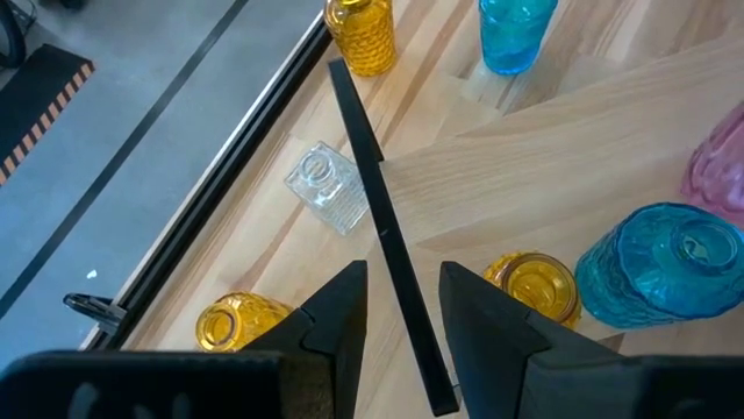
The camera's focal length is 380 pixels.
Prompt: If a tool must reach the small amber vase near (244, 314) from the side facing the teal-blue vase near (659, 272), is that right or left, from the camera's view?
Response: Right.

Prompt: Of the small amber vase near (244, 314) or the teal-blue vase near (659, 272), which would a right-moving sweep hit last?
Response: The teal-blue vase.

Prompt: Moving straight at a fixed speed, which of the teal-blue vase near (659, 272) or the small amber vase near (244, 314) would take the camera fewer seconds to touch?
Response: The teal-blue vase.

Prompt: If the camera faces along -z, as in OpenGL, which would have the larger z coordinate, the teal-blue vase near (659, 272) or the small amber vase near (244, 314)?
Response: The teal-blue vase.

